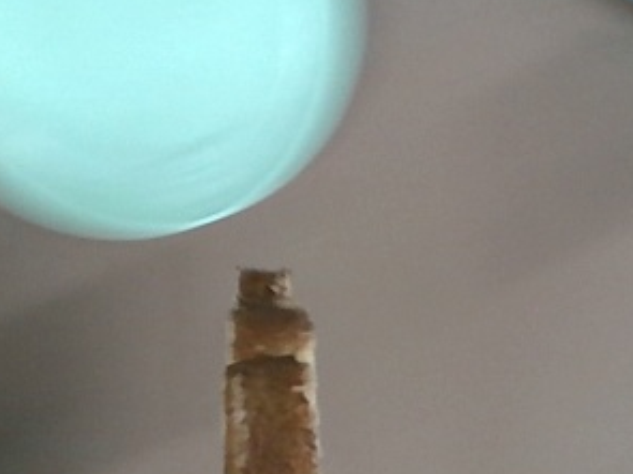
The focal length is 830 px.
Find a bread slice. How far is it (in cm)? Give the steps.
Pixel: (273, 464)
Opposite edges: (224, 450), (319, 444)
Span in pixels = √((319 − 224)² + (450 − 444)²) = 95 px
Real span ≈ 1.7 cm
Distance = focal length × real span ÷ span in pixels = 830 × 1.7 ÷ 95 = 14.9 cm
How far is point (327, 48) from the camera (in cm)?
40.3
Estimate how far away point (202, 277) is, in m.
0.459
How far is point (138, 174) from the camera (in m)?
0.420
